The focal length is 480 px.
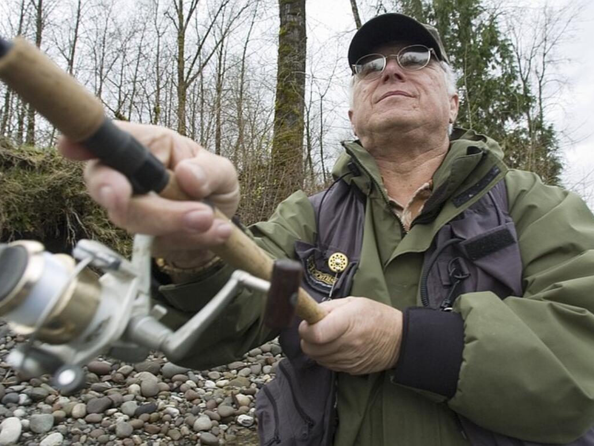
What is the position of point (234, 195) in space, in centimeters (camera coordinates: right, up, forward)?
(-17, 7, 128)

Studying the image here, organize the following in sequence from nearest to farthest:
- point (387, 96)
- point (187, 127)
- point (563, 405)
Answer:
point (563, 405) → point (387, 96) → point (187, 127)

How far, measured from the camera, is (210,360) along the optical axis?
1810mm

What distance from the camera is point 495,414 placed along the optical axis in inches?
57.7

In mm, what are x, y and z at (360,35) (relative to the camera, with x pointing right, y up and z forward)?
(323, 958, 2442)

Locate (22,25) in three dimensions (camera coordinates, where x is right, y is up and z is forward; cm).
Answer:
(-744, 536, 1325)

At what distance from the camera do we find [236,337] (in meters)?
1.83

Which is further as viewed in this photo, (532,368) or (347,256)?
(347,256)

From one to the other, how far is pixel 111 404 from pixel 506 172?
3551 mm

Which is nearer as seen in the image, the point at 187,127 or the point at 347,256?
the point at 347,256

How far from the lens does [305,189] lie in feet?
27.9

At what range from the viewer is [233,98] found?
8982 mm

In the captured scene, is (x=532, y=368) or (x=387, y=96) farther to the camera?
(x=387, y=96)

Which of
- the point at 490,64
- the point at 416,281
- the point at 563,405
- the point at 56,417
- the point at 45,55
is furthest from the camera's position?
the point at 490,64

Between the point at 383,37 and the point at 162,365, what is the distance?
371cm

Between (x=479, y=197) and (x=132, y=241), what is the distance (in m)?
5.01

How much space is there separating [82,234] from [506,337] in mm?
5400

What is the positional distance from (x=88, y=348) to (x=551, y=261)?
1554 mm

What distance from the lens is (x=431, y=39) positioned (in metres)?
2.36

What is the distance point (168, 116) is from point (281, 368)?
33.2ft

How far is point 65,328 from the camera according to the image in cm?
88

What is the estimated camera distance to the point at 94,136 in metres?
0.93

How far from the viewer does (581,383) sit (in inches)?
56.9
